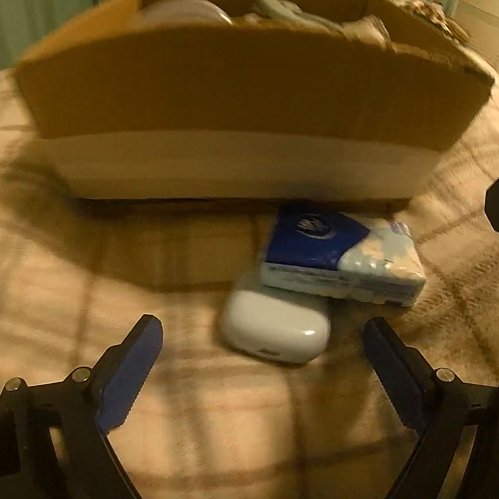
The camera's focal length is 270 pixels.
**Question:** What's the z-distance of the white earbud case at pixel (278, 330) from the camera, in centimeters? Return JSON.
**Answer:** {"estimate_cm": 10.2}

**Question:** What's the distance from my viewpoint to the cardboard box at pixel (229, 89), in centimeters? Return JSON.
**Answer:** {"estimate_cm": 7.8}

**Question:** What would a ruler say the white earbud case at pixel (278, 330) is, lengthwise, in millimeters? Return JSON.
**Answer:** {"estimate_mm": 46}

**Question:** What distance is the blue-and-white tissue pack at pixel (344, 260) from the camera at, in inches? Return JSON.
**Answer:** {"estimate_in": 4.0}

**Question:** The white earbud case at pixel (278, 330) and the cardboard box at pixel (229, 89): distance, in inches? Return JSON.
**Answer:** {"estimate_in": 3.5}

